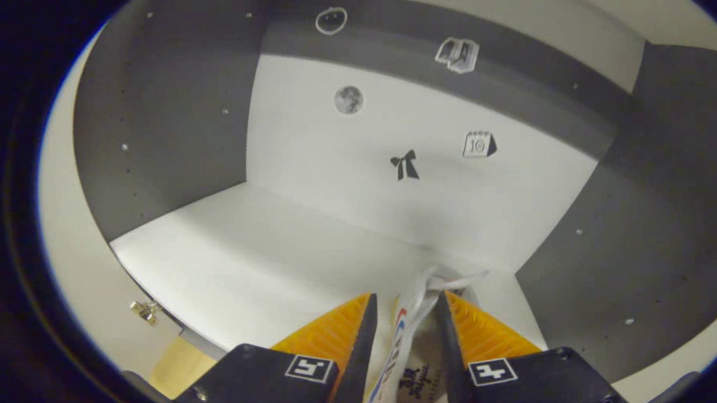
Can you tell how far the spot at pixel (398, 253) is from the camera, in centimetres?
33.3 cm, roughly.
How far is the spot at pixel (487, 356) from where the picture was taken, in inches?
Depth: 2.8 in.
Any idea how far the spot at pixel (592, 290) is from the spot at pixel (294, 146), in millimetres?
Best guess: 423 mm.
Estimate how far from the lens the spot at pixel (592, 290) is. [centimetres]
The depth is 15.0 cm.
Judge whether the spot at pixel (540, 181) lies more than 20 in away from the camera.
nope
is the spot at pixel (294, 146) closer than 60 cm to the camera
yep
